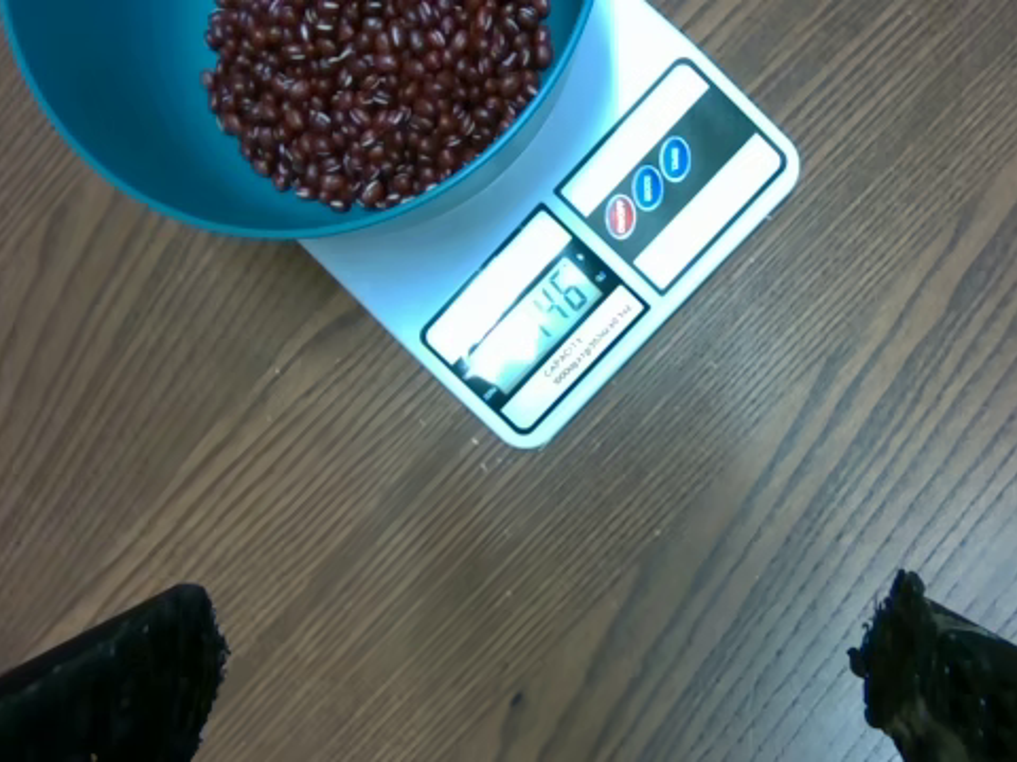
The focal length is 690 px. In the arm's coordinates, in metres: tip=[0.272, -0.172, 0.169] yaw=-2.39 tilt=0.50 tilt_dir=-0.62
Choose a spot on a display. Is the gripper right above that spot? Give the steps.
Display: pixel (562, 297)
Spot straight below the gripper: (602, 483)
Offset right in the image ≈ -0.014 m
Offset up in the image ≈ 0.070 m
Image right, in the arm's axes = (cos(yaw), sin(yaw)) = (cos(-2.39), sin(-2.39)) = (-0.731, -0.683)
Image up, in the arm's axes = (-sin(yaw), cos(yaw)) = (0.683, -0.731)
Move = offset right × image right + offset up × image up = -0.014 × (-0.731, -0.683) + 0.070 × (0.683, -0.731) = (0.058, -0.042) m
Goal = tip + move = (0.272, -0.172) + (0.058, -0.042) = (0.330, -0.214) m
Length of the move = √(0.058² + (-0.042)²) = 0.072 m
Lined up (within 0.02 m)? 0.072 ≥ 0.02, so no
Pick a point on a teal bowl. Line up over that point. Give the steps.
Teal bowl: pixel (115, 56)
Spot straight below the gripper: (602, 483)
Offset right in the image ≈ -0.150 m
Offset up in the image ≈ 0.139 m
Image right, in the arm's axes = (cos(yaw), sin(yaw)) = (cos(-2.39), sin(-2.39)) = (-0.731, -0.683)
Image up, in the arm's axes = (-sin(yaw), cos(yaw)) = (0.683, -0.731)
Move = offset right × image right + offset up × image up = -0.150 × (-0.731, -0.683) + 0.139 × (0.683, -0.731) = (0.205, 0.001) m
Goal = tip + move = (0.272, -0.172) + (0.205, 0.001) = (0.477, -0.171) m
Length of the move = √(0.205² + 0.001²) = 0.205 m
Lined up before moving (within 0.02 m)? 0.205 ≥ 0.02, so no
